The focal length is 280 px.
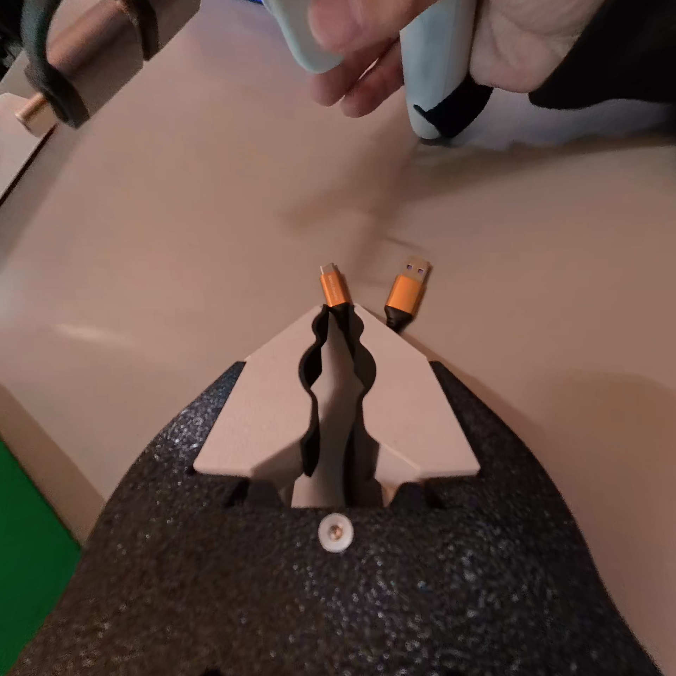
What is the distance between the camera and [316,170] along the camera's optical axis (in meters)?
0.186

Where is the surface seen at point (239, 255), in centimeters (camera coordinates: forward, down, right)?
(18.8, -5.5, -6.5)

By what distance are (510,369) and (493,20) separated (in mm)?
141

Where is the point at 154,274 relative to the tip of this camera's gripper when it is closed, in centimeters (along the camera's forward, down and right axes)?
(5.3, -3.2, -13.4)

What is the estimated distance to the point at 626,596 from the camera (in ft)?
0.323

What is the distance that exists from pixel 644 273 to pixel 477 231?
6.9cm

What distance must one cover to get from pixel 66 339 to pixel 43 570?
0.149 meters

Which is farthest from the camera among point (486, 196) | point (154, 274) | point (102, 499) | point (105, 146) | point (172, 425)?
point (105, 146)

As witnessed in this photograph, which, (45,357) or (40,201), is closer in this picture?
(45,357)

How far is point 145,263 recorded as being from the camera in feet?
0.694

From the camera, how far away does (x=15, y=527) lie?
0.504 feet

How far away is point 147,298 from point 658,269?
0.283 meters

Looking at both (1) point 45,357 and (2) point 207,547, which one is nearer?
(2) point 207,547

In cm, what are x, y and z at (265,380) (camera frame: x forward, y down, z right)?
(8.8, 1.3, -2.2)

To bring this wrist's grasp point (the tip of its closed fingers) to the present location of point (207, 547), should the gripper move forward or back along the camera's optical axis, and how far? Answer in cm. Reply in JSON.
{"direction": "back", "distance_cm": 10.5}

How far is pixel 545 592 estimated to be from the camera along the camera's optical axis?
4.3 centimetres

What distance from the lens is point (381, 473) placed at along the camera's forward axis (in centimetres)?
7.1

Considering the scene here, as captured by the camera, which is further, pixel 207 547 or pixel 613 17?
pixel 613 17

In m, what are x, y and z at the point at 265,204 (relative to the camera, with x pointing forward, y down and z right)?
(0.192, -0.090, -0.049)

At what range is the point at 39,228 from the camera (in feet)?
0.864

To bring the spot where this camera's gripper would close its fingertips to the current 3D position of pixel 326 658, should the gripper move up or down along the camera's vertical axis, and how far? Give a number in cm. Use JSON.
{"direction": "down", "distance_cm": 5.7}

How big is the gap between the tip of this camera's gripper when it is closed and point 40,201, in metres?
0.334

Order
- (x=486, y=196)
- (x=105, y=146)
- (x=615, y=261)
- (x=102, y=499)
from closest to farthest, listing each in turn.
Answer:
(x=615, y=261) → (x=486, y=196) → (x=102, y=499) → (x=105, y=146)

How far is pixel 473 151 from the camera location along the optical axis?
15.7 centimetres

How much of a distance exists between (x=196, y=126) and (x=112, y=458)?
0.258 metres

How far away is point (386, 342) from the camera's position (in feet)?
0.348

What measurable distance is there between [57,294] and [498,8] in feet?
1.072
